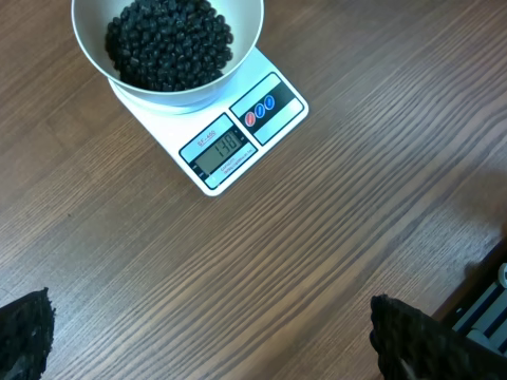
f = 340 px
fingertip-to-white bowl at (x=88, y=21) lateral offset (inches; count right as positive)	-4.8
tool tip to the white scale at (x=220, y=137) (inches)	11.2
depth at the white bowl (inches)	12.3
